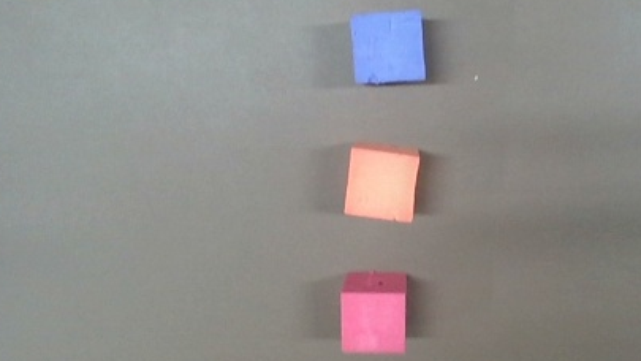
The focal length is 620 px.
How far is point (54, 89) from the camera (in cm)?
59.2
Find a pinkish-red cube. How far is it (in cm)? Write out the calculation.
Position in the image: (372, 296)
Edges: (373, 273), (373, 352)
Size in the image = 352 − 273 = 79 px
Real size ≈ 7.7 cm
Distance = focal length × real size / size in the image = 620 × 7.7 / 79 = 60.4 cm
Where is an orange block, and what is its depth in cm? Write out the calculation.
Position in the image: (383, 170)
Edges: (378, 218), (386, 145)
Size in the image = √((386 − 378)² + (218 − 145)²) = 73 px
Real size ≈ 6.5 cm
Distance = focal length × real size / size in the image = 620 × 6.5 / 73 = 55.2 cm
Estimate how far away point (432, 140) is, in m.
0.603
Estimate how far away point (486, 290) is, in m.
0.628
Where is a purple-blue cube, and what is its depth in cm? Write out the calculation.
Position in the image: (386, 40)
Edges: (385, 13), (390, 82)
Size in the image = √((390 − 385)² + (82 − 13)²) = 69 px
Real size ≈ 5.9 cm
Distance = focal length × real size / size in the image = 620 × 5.9 / 69 = 53.0 cm
